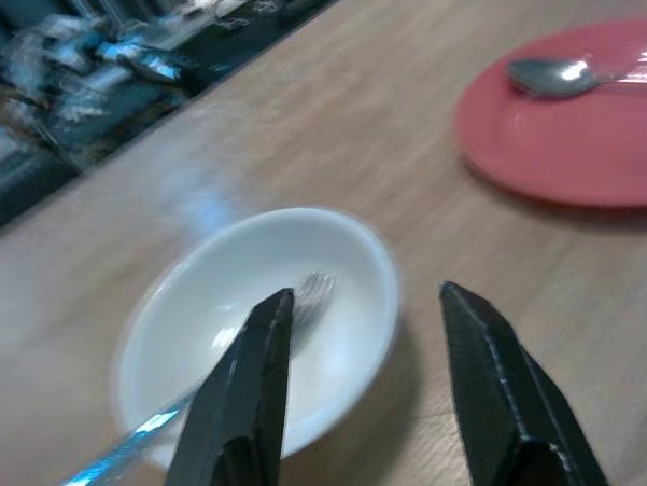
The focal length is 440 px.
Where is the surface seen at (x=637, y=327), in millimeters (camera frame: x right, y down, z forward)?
(133, 35, 184)

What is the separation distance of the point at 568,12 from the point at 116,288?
45.4cm

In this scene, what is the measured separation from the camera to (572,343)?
188mm

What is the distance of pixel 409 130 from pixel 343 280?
0.172 meters

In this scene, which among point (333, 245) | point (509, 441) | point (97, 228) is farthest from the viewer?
point (97, 228)

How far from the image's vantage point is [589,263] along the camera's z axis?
0.213 meters

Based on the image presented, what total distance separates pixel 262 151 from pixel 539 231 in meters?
0.263

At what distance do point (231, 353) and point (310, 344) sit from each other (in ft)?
0.463

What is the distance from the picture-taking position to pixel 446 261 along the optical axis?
24.2 cm

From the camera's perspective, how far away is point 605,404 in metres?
0.168

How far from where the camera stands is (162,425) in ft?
0.595

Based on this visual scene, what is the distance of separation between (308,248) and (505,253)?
106 mm

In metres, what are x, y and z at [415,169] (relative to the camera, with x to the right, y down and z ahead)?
(0.064, -0.052, 0.311)

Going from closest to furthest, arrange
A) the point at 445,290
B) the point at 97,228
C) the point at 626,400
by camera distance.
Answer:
the point at 445,290
the point at 626,400
the point at 97,228

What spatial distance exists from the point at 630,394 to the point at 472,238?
0.107m

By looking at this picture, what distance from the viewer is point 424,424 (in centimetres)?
18.1

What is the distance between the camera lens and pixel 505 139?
28.9 cm

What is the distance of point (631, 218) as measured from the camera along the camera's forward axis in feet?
0.735

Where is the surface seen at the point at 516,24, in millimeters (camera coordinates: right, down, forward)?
(182, -206, 413)

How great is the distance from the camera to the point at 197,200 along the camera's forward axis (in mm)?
397

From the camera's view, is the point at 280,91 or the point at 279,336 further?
the point at 280,91

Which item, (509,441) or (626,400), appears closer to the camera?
(509,441)

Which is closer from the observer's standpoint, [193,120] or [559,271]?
[559,271]
